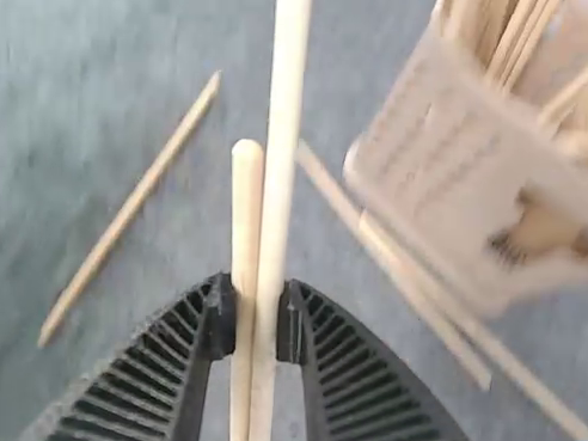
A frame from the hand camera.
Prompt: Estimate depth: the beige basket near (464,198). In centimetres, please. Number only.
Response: 28.4

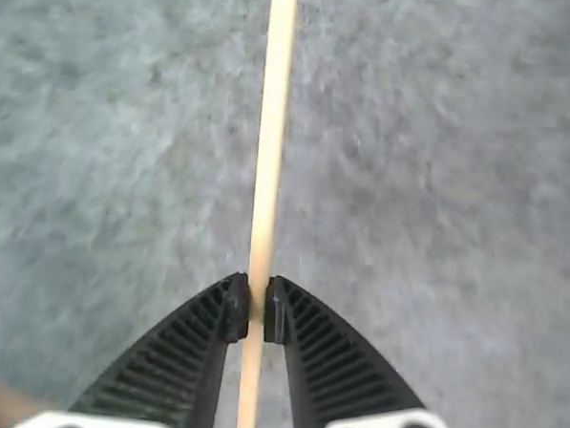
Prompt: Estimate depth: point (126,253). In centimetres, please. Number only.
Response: 18.6

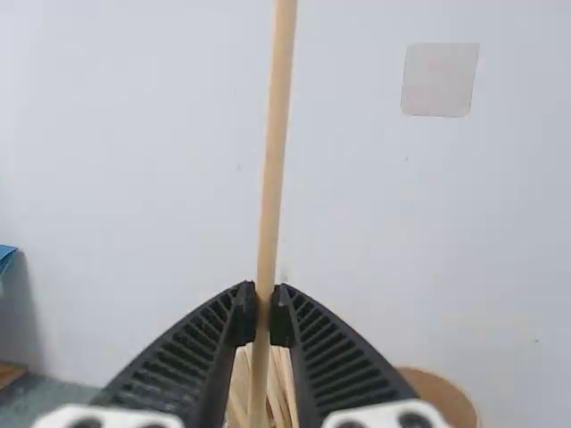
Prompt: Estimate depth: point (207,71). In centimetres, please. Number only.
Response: 38.2

